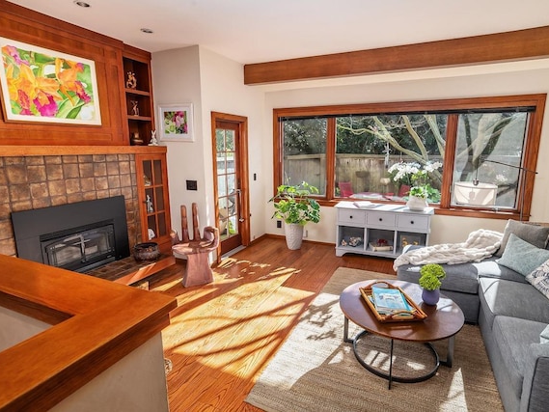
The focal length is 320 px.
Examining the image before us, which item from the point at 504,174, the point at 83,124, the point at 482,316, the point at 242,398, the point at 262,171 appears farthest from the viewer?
the point at 262,171

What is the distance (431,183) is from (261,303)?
9.45 feet

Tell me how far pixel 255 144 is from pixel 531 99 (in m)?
3.56

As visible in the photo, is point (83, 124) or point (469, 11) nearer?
point (469, 11)

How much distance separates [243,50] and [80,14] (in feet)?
5.36

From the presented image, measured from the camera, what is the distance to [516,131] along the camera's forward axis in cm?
386

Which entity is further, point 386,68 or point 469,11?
point 386,68

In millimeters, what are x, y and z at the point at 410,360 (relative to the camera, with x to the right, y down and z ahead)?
(996, 1129, 2319)

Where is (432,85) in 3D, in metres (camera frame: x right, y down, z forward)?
(2.05, -1.56, 4.10)

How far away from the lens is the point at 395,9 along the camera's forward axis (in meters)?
2.64

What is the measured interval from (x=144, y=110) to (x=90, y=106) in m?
0.81

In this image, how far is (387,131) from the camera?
4.50 metres

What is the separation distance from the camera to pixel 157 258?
3.71 meters

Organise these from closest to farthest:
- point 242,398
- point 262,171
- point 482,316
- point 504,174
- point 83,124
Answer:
1. point 242,398
2. point 482,316
3. point 83,124
4. point 504,174
5. point 262,171

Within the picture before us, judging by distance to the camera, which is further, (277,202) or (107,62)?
(277,202)

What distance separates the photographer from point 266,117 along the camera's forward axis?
516 centimetres

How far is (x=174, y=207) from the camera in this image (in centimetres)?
424

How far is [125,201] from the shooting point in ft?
12.4

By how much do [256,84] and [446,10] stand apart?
8.05 feet

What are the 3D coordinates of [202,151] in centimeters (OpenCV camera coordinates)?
(-86, -66, 386)

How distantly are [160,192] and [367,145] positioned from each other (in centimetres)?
295

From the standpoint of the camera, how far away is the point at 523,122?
3.81m

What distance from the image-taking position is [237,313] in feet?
9.95
